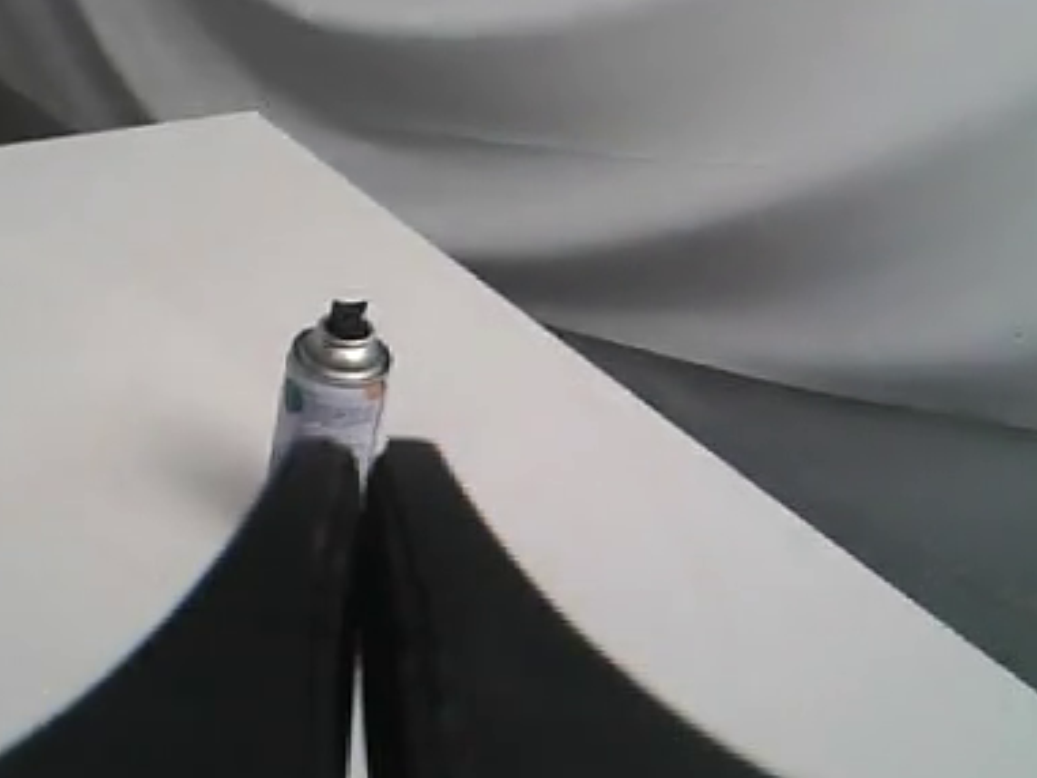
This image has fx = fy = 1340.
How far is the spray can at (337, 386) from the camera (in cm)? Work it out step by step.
True span ≈ 5.4 cm
Opposite edges: (284, 380), (384, 393)
Span in the image = √((384 − 284)² + (393 − 380)²) = 101 px
Depth = focal length × true span / span in the image = 1340 × 5.4 / 101 = 71.6 cm
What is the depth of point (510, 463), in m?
0.878
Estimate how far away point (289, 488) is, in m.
0.105
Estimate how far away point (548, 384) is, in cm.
96.8
